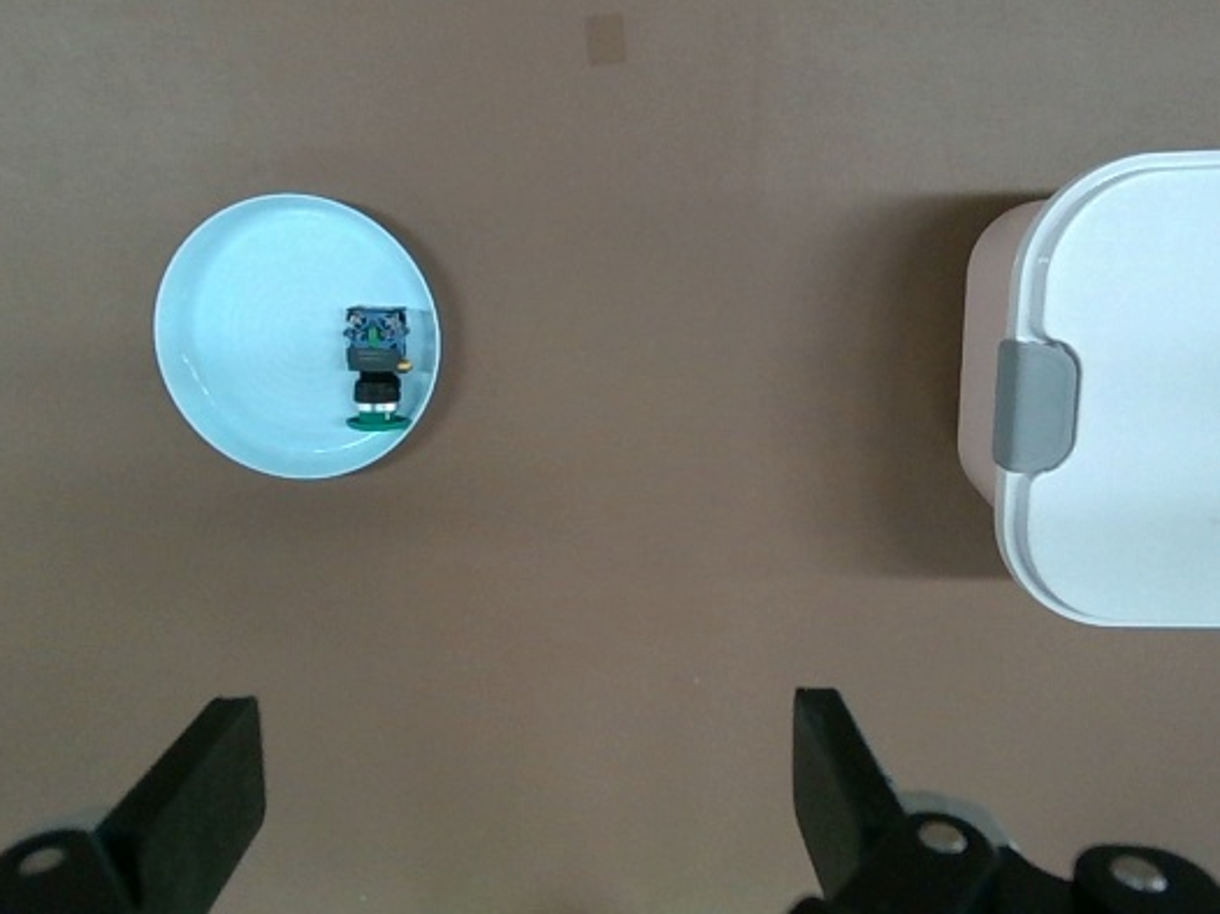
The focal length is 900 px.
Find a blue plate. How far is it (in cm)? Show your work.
Location: (247, 346)
Edge pixels: (193, 233), (401, 441)
Size in pixels = √((401 − 193)² + (441 − 233)²) = 294 px
Actual size ≈ 18.7 cm
Distance = focal length × actual size / size in pixels = 900 × 18.7 / 294 = 57.2 cm
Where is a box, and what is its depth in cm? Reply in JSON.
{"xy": [1163, 404], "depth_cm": 43.1}
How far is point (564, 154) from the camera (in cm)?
56.8
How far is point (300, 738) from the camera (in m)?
0.648
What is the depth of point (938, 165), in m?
0.562
